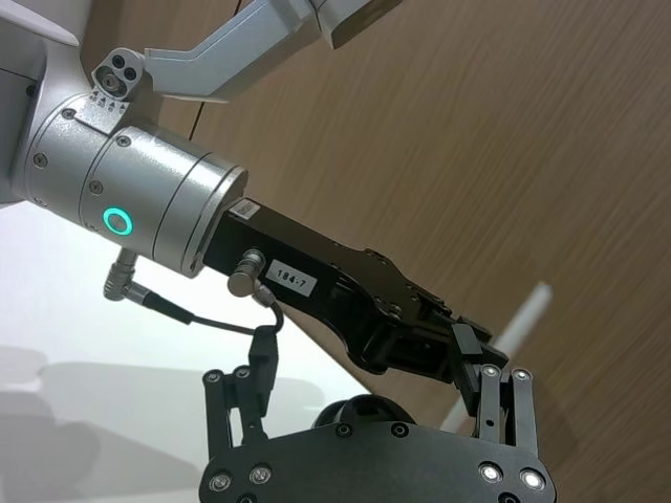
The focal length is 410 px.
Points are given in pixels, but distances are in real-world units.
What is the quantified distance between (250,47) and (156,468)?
273 mm

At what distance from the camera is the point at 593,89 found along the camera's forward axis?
33.5 cm

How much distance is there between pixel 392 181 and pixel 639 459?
0.326 m

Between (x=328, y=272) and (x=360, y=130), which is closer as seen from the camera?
(x=328, y=272)

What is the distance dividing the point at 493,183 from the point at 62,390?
1.288 ft

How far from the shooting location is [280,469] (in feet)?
0.343

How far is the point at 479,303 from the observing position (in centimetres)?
39.7

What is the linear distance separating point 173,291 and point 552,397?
397 mm

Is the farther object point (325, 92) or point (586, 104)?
point (325, 92)

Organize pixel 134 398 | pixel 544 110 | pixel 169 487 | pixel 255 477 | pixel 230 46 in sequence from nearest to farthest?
pixel 255 477 → pixel 230 46 → pixel 169 487 → pixel 134 398 → pixel 544 110

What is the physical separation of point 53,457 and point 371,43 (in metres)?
0.451

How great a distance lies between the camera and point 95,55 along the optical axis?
738mm

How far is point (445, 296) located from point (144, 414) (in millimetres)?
287

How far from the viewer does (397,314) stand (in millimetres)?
175

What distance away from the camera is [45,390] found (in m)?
0.292

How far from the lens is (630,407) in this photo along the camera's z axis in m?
0.337

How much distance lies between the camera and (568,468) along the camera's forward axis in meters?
0.365

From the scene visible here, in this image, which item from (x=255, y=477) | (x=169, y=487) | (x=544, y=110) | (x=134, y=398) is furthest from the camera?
(x=544, y=110)

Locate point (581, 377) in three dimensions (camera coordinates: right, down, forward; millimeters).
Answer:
(212, 110, 355)

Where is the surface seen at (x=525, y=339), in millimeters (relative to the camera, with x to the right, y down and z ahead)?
(173, 81, 377)

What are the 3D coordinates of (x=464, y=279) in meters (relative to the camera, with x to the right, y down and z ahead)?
(0.125, 0.027, 0.404)

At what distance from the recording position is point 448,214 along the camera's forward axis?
40.8 centimetres

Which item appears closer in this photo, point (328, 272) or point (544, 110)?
point (328, 272)
